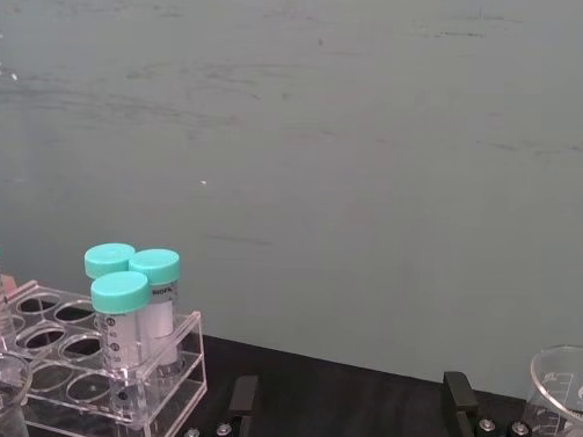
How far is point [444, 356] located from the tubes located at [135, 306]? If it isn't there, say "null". 0.566 meters
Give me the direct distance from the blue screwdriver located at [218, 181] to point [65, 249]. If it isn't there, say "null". null
